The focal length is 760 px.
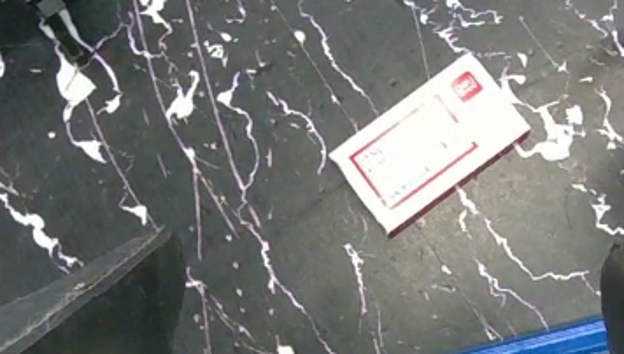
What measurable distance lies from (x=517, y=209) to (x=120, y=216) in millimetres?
159

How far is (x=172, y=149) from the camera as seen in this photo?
31.7 cm

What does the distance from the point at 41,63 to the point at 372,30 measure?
0.141m

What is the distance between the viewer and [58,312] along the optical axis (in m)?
0.106

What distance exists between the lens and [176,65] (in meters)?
0.322

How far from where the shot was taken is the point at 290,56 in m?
0.314

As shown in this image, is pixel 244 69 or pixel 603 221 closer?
pixel 603 221

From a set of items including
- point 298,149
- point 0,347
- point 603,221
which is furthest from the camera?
point 298,149

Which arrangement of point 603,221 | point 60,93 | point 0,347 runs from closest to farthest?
1. point 0,347
2. point 603,221
3. point 60,93

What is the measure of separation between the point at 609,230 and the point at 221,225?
152mm

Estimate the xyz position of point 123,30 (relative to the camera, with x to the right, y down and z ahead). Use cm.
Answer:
(-7.8, -6.2, 32.9)

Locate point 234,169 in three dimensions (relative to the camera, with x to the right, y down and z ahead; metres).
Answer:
(-0.030, -0.003, 0.311)

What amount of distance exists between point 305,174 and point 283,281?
0.141 ft

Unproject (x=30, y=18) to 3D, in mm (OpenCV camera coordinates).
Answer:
(-119, -68, 338)

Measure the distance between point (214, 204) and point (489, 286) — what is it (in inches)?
4.47

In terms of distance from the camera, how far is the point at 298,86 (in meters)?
0.311

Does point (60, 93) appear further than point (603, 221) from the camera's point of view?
Yes

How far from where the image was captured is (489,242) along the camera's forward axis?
0.289 metres

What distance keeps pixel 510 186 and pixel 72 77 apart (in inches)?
7.37

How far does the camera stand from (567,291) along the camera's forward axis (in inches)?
11.06

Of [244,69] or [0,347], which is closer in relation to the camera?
[0,347]

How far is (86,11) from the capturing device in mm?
333

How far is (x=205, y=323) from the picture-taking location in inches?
11.99
